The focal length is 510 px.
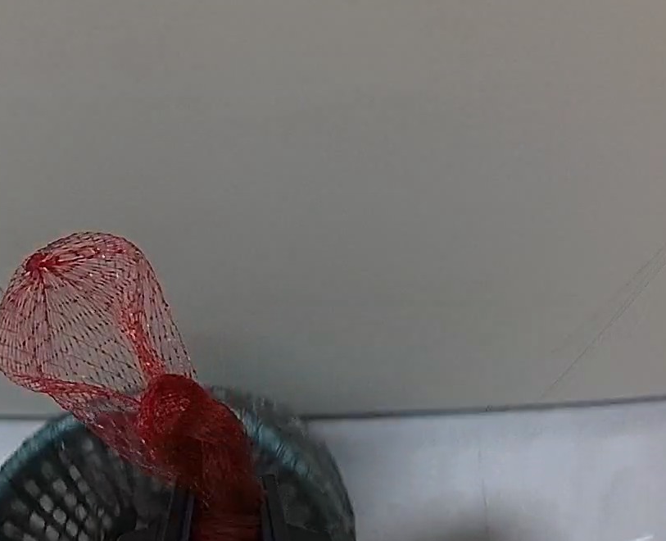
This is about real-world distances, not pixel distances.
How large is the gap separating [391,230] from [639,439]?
635 millimetres

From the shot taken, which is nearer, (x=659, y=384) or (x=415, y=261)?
(x=415, y=261)

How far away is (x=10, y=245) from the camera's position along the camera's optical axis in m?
0.211

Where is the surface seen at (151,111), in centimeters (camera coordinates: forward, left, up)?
(16.4, 6.0, 5.8)

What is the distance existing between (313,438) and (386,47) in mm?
255

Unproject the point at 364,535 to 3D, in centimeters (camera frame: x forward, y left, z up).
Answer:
(52.4, -4.7, -29.8)

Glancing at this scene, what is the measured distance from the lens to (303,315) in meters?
0.304

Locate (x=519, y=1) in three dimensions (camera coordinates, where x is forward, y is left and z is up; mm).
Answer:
(137, -62, 86)

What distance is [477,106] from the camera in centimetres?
17.5

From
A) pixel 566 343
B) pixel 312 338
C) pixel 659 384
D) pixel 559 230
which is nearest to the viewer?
pixel 559 230

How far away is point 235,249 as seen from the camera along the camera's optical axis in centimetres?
24.1

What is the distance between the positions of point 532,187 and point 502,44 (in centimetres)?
8.0

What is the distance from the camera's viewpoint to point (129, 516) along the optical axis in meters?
0.454

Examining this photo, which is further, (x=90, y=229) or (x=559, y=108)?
(x=90, y=229)

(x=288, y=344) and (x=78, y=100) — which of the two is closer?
(x=78, y=100)

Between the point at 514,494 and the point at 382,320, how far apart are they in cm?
40.6

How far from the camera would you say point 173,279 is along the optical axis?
0.842 ft

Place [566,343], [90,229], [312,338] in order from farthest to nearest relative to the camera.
[566,343], [312,338], [90,229]

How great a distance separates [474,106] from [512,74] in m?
0.020

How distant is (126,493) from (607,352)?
18.36 inches

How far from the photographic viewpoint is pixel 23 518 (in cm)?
29.6

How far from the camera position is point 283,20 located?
141mm

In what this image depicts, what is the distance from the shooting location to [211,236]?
22.9 centimetres
